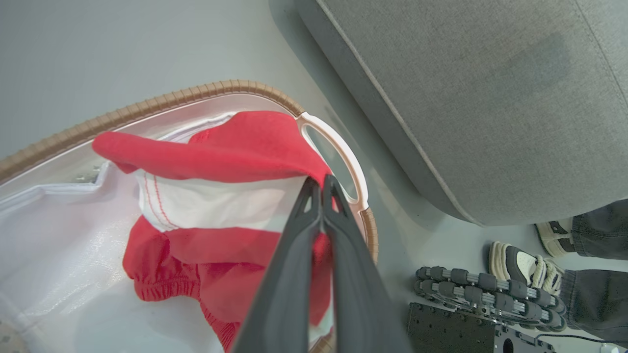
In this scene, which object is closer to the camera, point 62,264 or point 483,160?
point 62,264

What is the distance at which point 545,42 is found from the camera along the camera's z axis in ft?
0.732

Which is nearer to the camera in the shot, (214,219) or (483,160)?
(214,219)

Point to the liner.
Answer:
(49, 244)

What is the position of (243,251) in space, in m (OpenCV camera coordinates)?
(-0.037, 0.043, 0.124)

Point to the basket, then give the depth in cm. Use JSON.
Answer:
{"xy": [171, 97], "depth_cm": 18.3}

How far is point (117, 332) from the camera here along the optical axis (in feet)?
0.627

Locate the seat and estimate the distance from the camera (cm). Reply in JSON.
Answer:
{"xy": [466, 97], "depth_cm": 28.1}

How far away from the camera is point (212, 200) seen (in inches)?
5.37

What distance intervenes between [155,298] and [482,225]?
448mm

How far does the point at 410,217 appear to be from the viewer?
1.569ft

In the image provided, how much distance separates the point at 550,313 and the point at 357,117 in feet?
1.316

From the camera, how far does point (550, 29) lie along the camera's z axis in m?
0.218

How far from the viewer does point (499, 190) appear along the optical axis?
31.4 centimetres

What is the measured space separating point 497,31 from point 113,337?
1.502 ft

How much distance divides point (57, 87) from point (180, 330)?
1.016ft

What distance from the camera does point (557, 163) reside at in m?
0.260

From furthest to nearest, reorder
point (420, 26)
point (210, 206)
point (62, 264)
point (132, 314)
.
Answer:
point (420, 26) > point (132, 314) > point (62, 264) > point (210, 206)

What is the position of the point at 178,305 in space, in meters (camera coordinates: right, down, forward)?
(-0.130, 0.130, 0.220)

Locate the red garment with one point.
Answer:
(245, 147)

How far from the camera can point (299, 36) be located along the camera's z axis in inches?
18.22
